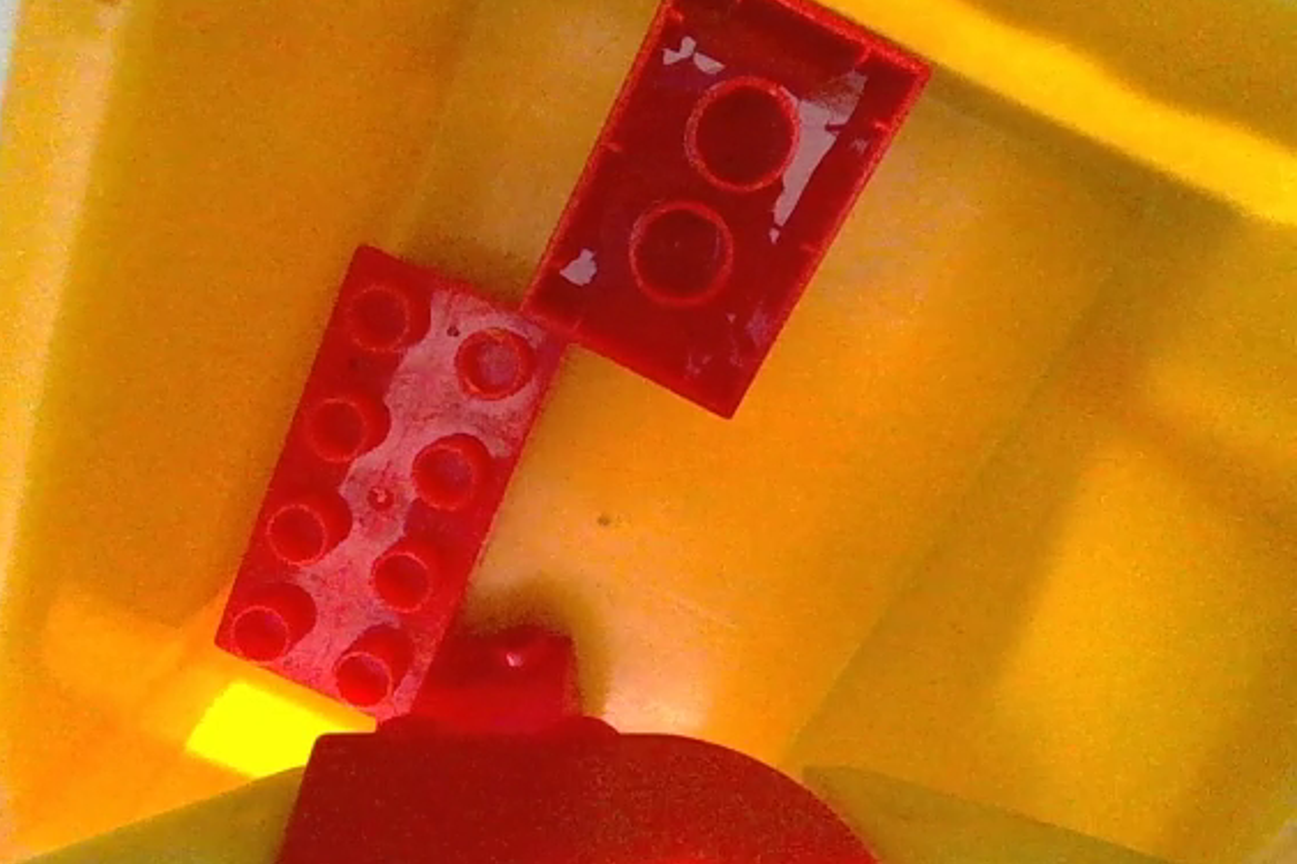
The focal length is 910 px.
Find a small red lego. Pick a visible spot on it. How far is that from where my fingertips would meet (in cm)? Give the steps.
Where the fingertips would meet: at (576, 812), depth ≈ 9.3 cm
Small red lego: at (756, 111), depth ≈ 10.5 cm
Forward = object depth - fingertip depth = 10.5 - 9.3 = 1.2 cm
Right of the fingertips ≈ 2.1 cm
Down from the fingertips ≈ -7.7 cm
Distance = √(forward² + right² + down²) = √(1.2² + 2.1² + (-7.7)²) = 8.1 cm
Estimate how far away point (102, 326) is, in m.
0.075
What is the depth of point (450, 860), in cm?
6.8
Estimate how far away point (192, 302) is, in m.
0.087
